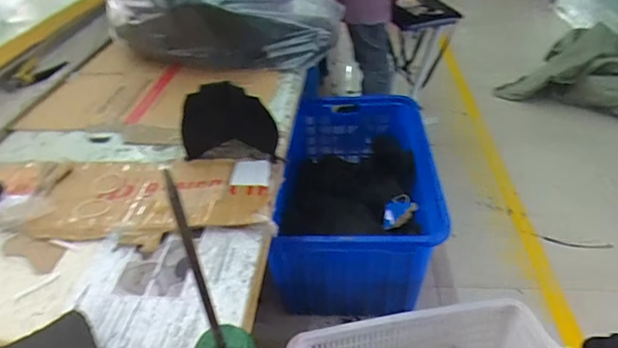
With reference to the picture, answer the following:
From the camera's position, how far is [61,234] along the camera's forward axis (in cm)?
60.5

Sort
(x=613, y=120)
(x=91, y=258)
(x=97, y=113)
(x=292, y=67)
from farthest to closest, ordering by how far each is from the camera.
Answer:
(x=613, y=120) > (x=292, y=67) > (x=97, y=113) > (x=91, y=258)

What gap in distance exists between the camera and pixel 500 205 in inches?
66.68

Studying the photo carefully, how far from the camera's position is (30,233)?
1.984 feet

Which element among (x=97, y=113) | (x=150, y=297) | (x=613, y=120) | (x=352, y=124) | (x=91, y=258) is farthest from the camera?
(x=613, y=120)

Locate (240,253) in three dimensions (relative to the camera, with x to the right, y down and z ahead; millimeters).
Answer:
(-87, 102, 565)

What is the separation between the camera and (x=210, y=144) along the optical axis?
29.05 inches

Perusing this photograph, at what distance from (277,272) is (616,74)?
6.504 ft

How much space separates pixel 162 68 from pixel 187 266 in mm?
657

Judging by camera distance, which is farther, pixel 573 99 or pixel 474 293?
pixel 573 99

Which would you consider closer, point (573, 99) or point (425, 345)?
point (425, 345)

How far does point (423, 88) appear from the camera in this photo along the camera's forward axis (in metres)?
2.344

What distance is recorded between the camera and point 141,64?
1.094 meters

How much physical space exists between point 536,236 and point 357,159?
2.338 ft

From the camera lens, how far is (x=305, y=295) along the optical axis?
4.248 feet

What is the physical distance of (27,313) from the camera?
51.0cm

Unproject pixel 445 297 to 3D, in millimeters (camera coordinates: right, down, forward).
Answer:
(421, 380, 1367)

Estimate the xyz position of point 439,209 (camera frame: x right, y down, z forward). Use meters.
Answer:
(0.385, 0.105, 1.311)

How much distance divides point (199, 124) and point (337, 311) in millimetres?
844

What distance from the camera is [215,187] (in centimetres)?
66.6

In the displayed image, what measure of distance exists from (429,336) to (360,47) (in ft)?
3.820

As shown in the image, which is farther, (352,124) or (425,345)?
(352,124)

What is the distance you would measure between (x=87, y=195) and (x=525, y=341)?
3.273 ft
